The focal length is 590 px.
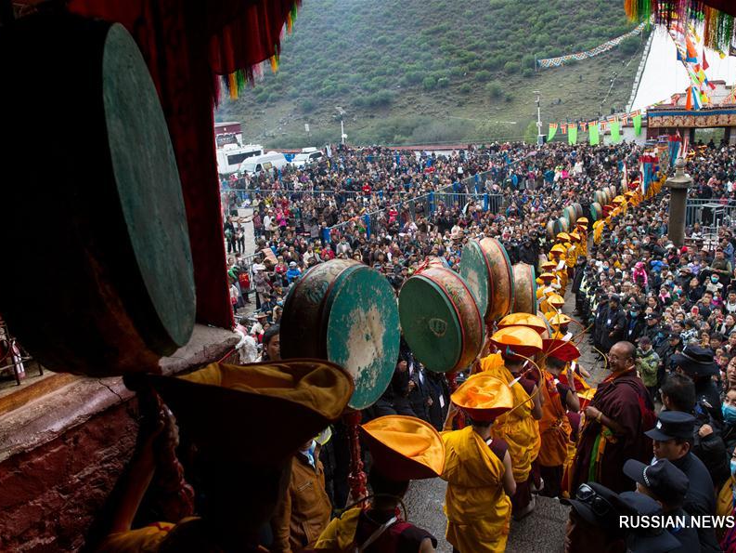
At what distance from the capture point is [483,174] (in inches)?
1151

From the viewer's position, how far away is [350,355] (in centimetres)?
299

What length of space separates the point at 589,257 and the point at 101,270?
1509 cm

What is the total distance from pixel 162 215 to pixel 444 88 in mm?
72990

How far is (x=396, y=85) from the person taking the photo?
7378 cm

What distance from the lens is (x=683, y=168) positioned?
15989mm

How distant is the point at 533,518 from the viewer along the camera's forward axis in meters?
5.04

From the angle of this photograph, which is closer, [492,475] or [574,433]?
[492,475]

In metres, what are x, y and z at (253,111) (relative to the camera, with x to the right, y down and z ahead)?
(-14.62, -21.16, 76.00)

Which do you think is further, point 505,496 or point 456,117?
point 456,117

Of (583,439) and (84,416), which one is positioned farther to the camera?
(583,439)

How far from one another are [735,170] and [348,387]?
82.4ft

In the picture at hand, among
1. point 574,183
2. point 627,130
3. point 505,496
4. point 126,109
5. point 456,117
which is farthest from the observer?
point 456,117

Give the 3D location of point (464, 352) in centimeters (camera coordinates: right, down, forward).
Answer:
(65, 51, 399)

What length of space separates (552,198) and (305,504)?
2025 centimetres

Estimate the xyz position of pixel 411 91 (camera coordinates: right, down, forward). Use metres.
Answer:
(5.31, -22.48, 72.08)

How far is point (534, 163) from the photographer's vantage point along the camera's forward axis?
106 feet

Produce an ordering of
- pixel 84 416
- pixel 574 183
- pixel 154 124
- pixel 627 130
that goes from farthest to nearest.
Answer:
pixel 627 130
pixel 574 183
pixel 84 416
pixel 154 124

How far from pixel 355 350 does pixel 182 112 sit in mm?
1634

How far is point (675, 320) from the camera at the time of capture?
359 inches

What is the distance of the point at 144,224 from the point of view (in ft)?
4.47

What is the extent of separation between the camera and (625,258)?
13.2 meters

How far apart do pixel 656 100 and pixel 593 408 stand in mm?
43245
